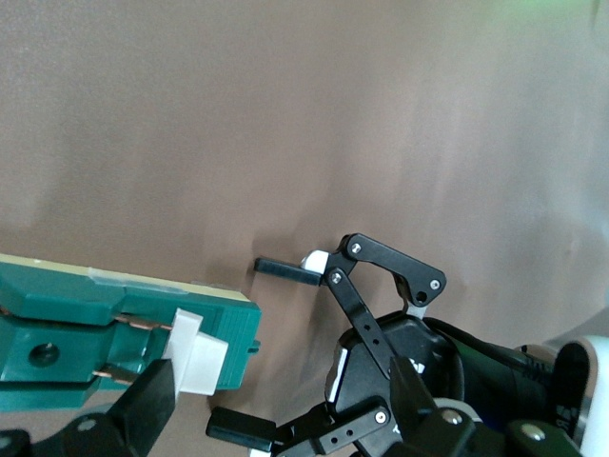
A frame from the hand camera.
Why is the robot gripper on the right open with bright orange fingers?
Its fingers are black, not orange.
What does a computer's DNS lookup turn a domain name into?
An IP address.
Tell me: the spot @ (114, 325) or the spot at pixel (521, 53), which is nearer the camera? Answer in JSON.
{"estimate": "spot @ (114, 325)"}
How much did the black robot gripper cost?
The photo doesn't show what the gripper cost, so I can't tell.
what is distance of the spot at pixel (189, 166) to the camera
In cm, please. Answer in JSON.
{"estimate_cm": 18.7}
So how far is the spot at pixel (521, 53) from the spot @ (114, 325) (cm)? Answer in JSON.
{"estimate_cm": 38.2}
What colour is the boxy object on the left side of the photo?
It is mostly green, with a teal tint.
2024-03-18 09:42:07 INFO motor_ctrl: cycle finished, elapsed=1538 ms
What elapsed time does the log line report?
1538 ms
